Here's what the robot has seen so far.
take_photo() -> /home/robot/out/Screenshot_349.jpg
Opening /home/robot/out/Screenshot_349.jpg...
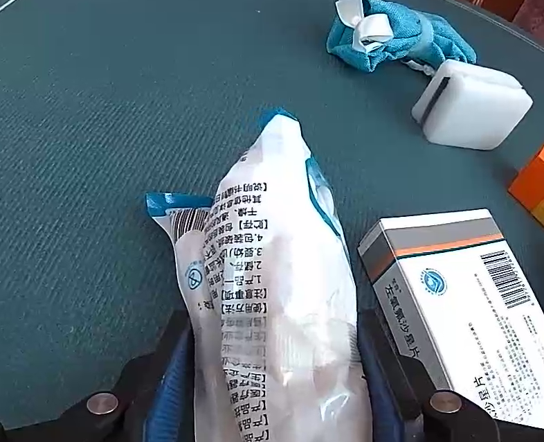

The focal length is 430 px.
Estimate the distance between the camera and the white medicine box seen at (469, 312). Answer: 14 cm from the camera.
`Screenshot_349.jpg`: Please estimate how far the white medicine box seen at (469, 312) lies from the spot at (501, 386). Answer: 3 cm or so.
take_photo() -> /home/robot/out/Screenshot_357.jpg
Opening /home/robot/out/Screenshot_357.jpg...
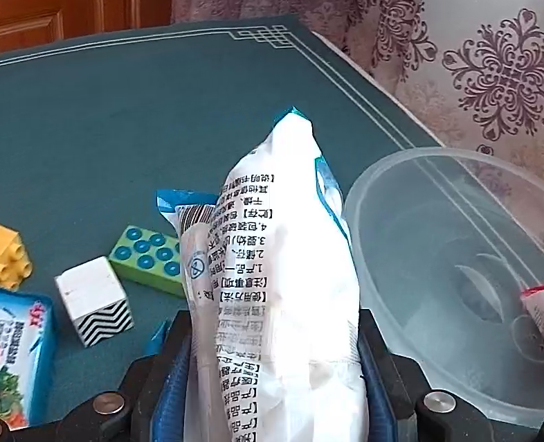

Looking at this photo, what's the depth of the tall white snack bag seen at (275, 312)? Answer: I'd estimate 9 cm.
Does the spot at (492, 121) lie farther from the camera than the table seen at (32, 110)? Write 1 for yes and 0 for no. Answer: 1
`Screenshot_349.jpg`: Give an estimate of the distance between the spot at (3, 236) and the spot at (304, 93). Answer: It's about 17 cm.
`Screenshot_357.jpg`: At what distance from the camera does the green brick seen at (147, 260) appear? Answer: Depth: 23 cm.
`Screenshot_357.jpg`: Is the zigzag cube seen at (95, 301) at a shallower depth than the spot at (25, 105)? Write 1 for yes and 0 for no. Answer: 1
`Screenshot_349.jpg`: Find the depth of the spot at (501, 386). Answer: About 12 cm.
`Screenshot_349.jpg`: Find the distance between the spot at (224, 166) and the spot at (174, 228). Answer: It comes to 5 cm.
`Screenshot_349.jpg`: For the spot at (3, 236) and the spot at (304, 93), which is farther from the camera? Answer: That would be the spot at (304, 93).
